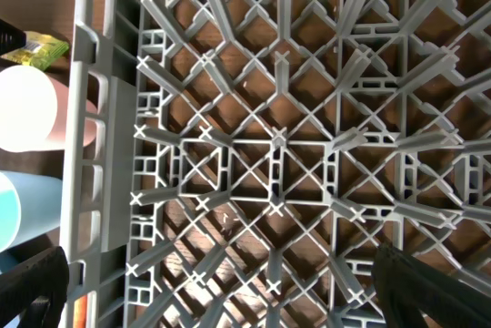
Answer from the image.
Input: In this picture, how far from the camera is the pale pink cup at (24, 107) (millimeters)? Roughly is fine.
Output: About 257 millimeters from the camera.
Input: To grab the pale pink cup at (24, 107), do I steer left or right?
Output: My answer: left.
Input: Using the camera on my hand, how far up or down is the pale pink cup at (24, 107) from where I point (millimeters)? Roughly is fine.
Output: Just 8 millimeters up.
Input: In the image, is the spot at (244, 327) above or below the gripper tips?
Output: In the image, the spot at (244, 327) is below the gripper tips.
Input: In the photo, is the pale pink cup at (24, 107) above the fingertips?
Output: Yes.
